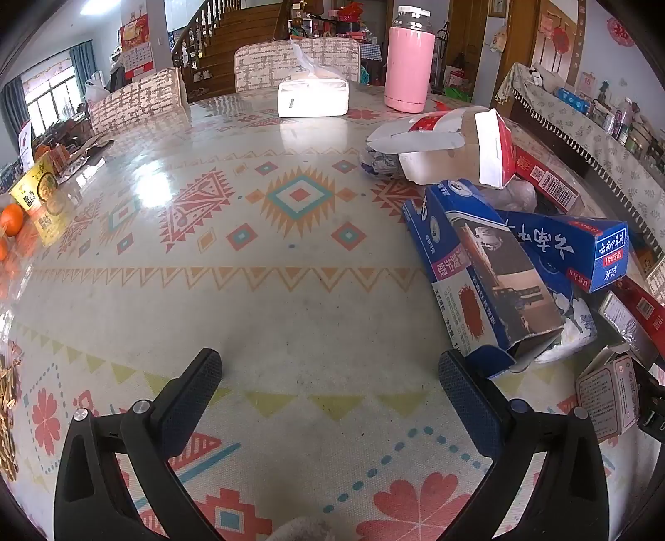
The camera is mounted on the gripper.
> How far is the tissue pack at x=313, y=98 away from pixel x=443, y=133? I need it in millimeters. A rough figure will do.
247 mm
> How far is pixel x=264, y=257 away from pixel x=260, y=380? I need it in millimeters. A rough figure will do.
75 mm
> How far is pixel x=485, y=386 away from pixel x=196, y=341? I need it in millimeters. A rough figure will do.
135 mm
